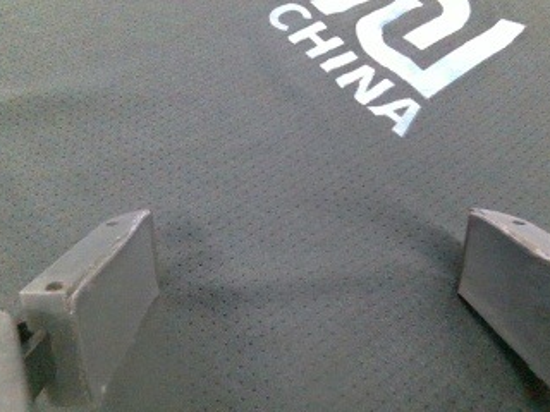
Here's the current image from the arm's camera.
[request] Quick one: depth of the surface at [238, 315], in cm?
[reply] About 10.8 cm
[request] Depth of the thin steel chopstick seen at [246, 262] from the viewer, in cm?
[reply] I can't see the thin steel chopstick here.
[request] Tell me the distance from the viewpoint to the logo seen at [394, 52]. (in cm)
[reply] About 18.7 cm
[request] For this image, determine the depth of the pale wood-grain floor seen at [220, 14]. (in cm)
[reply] This image doesn't seem to have a pale wood-grain floor in it.
